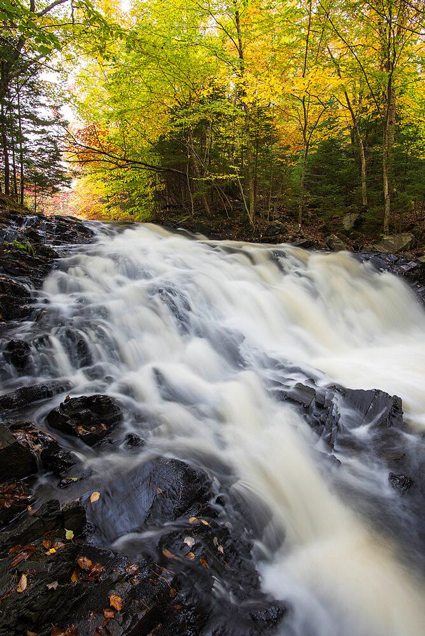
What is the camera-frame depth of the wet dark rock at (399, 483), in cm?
300.4
